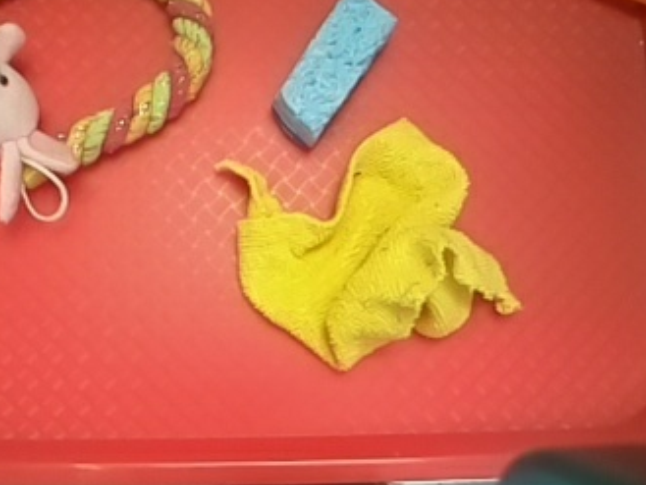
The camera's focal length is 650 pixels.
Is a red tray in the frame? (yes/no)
Yes.
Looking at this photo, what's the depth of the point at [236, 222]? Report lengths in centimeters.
27.7 centimetres.
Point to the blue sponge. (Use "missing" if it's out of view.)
[338, 57]
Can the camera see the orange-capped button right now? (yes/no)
No.
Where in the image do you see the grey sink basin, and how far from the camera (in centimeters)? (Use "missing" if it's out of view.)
missing
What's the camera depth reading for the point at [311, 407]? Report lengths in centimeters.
27.4 centimetres.
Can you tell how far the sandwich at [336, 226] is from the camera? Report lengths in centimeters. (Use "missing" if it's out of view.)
missing
